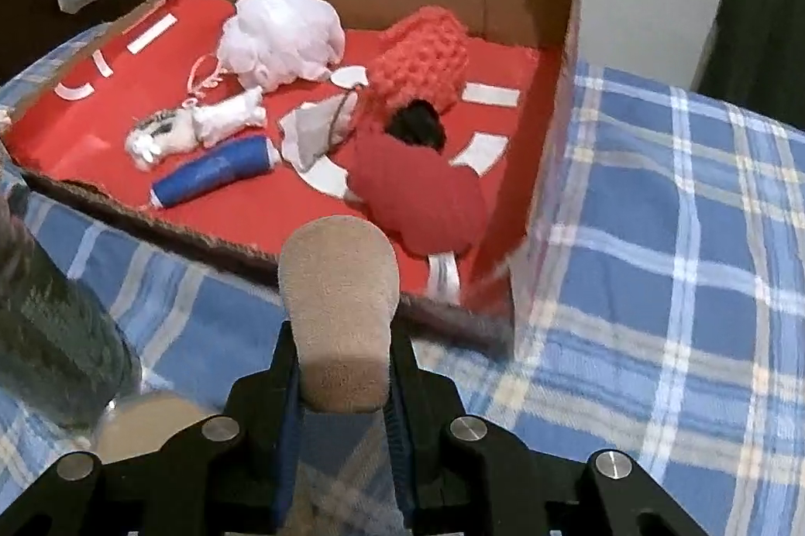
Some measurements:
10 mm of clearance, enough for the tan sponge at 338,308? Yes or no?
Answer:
no
